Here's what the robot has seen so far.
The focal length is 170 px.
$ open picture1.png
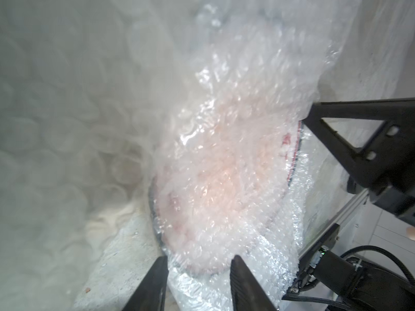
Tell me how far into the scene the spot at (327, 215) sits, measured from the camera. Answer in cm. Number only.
36
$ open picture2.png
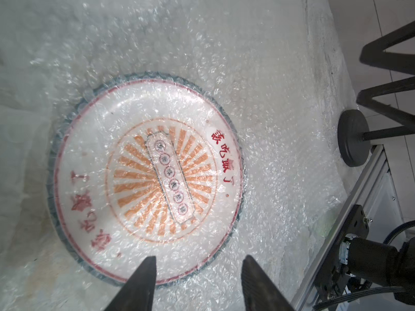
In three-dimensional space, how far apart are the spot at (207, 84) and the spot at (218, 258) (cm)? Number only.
18
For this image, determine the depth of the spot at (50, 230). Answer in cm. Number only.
12
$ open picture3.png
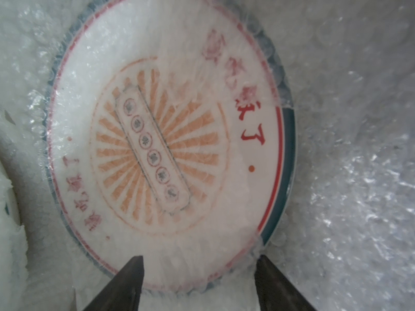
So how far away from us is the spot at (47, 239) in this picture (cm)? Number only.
16
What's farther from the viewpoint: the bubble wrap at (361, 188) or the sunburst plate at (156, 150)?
sunburst plate
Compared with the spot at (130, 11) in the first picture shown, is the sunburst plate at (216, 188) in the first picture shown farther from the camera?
yes
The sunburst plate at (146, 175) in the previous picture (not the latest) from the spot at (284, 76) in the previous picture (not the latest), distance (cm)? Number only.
24
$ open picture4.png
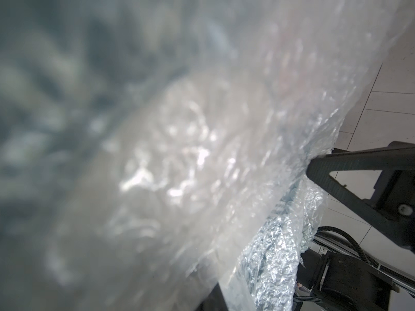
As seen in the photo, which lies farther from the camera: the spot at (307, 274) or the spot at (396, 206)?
spot at (307, 274)
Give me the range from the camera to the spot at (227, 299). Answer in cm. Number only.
12
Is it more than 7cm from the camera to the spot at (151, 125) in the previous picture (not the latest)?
yes
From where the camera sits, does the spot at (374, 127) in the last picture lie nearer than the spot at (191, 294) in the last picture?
no
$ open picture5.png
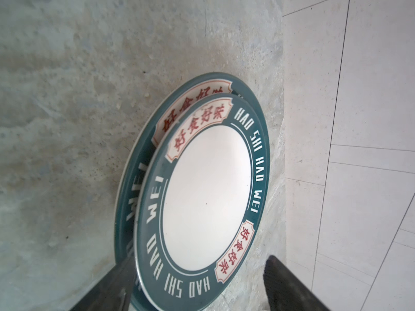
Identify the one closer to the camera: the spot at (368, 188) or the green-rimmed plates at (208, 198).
green-rimmed plates at (208, 198)
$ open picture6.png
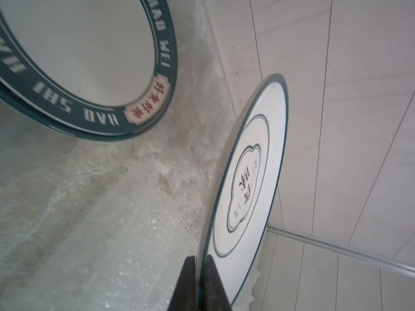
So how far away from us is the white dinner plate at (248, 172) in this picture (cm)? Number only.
14
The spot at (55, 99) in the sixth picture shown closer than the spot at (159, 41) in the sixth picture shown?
yes
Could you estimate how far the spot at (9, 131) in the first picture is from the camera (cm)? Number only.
7
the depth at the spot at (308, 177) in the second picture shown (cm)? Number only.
28
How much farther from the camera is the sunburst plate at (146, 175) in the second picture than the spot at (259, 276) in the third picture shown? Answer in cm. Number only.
7
